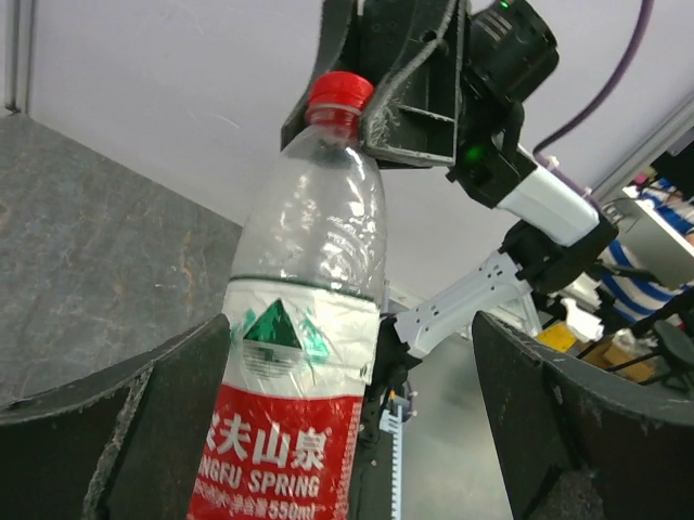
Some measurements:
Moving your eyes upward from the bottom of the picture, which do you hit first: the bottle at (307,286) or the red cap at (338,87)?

the bottle

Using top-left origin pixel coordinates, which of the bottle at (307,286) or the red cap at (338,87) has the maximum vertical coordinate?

the bottle

